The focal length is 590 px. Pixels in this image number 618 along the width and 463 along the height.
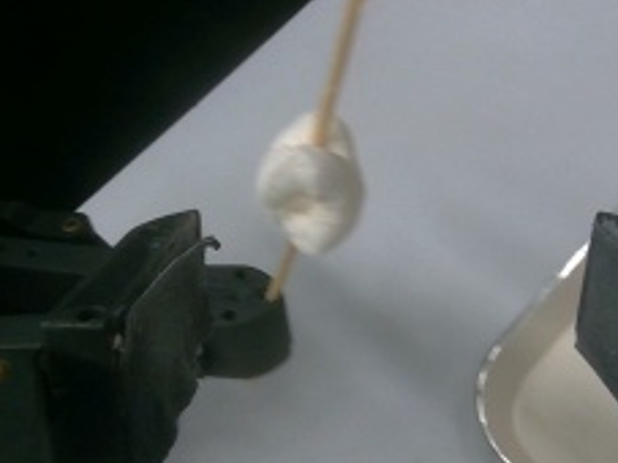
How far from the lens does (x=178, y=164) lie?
415mm

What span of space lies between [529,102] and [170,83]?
598 millimetres

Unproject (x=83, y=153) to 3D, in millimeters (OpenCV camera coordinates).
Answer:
(-300, -104, 800)

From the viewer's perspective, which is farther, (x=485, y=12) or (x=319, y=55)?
(x=319, y=55)

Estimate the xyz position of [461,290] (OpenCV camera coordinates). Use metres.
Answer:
(0.064, 0.025, 0.247)

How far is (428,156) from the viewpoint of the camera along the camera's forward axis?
0.992 ft

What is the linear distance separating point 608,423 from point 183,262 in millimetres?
165

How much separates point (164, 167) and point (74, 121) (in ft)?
1.366

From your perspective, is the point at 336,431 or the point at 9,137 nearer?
the point at 336,431

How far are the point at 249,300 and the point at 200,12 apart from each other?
66.2 centimetres

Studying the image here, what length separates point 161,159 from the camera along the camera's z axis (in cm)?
43.0

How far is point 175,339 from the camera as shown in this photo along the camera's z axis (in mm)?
83

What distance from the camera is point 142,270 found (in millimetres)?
79

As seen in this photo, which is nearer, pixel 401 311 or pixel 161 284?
pixel 161 284

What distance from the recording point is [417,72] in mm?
348

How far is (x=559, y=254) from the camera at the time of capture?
0.235 m

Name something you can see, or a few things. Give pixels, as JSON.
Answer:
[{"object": "marshmallow", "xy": [309, 183]}]

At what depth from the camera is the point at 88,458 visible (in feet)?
0.239
